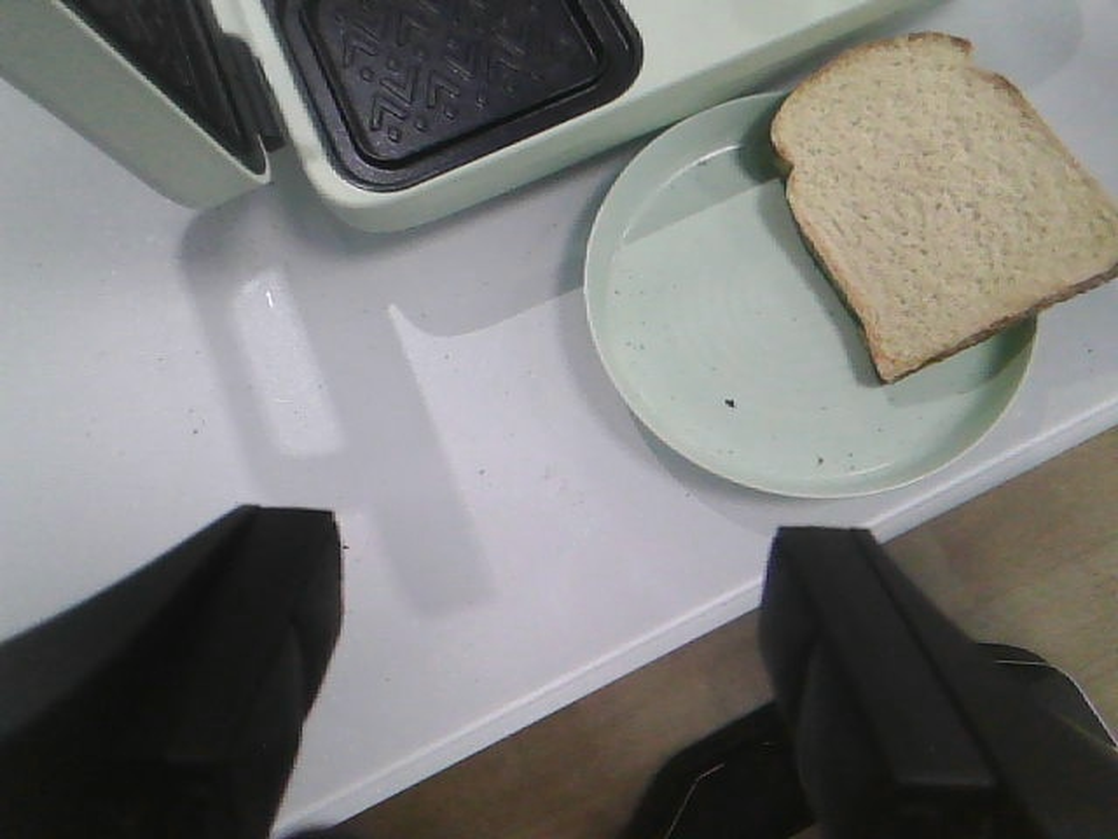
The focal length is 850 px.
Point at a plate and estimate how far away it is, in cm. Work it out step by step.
Position in the image: (727, 341)
Edge pixels: (620, 176), (943, 466)
Span in pixels = sqrt((943 - 620)**2 + (466 - 176)**2) = 434 px
Physical span ~ 17.9 cm
Distance = focal length * physical span / span in pixels = 850 * 17.9 / 434 = 35.1 cm
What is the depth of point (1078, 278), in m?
0.332
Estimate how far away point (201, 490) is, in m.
0.363
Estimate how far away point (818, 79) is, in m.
0.374
